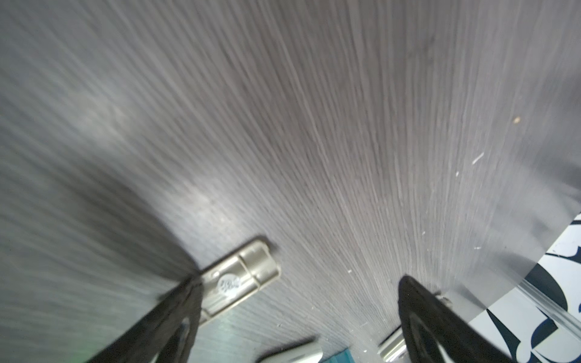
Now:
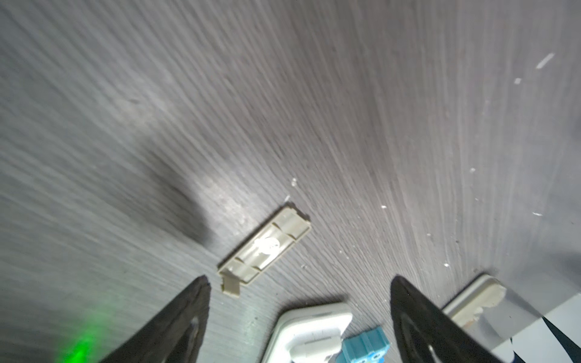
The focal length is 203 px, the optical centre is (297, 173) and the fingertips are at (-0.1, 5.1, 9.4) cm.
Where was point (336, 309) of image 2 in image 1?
[308, 351]
